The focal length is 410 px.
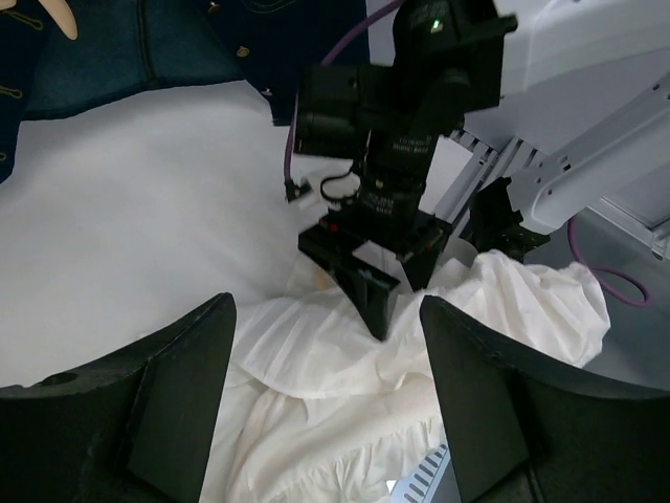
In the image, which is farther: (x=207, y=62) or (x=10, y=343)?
(x=207, y=62)

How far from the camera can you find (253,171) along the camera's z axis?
0.577m

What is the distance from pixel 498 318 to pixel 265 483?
27.3cm

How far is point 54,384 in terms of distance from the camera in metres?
0.071

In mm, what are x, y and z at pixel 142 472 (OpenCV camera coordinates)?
(-37, 42, 78)

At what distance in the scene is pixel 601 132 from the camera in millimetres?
368

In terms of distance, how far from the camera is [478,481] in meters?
0.096

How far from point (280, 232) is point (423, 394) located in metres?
0.269

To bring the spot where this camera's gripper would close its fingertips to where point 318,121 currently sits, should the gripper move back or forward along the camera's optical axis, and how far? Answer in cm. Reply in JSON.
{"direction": "forward", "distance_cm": 15.3}

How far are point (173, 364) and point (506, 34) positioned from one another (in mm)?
256

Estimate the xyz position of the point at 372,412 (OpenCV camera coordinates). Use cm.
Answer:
(3.4, 15.1, 39.1)

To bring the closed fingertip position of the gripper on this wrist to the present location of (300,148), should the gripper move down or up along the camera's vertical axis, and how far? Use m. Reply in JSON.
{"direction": "up", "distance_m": 0.103}

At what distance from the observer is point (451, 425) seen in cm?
11.7

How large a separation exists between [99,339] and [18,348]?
7.4 cm

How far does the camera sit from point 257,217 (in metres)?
0.542

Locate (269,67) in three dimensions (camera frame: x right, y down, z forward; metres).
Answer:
(-0.093, -0.259, 0.561)

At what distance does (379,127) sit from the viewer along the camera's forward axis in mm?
302

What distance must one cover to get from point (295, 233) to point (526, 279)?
284 mm

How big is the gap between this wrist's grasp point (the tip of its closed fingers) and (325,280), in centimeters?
34.8

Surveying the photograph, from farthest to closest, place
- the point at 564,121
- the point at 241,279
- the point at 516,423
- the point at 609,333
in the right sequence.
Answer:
1. the point at 564,121
2. the point at 609,333
3. the point at 241,279
4. the point at 516,423

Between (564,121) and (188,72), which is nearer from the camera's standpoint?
(188,72)

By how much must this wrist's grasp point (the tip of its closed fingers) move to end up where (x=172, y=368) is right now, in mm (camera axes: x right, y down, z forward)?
(-35, 6, -58)

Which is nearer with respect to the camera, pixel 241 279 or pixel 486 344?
pixel 486 344

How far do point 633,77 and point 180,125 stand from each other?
2.142ft

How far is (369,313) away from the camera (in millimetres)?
385

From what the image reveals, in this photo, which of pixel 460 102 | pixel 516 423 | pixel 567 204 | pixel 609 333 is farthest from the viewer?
pixel 609 333

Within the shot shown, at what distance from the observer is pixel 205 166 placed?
1.848ft
